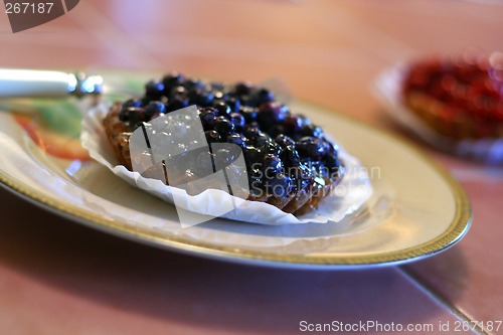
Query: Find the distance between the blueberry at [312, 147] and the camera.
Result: That's 13.0 in.
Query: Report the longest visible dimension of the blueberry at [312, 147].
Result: My estimate is 0.5 in.
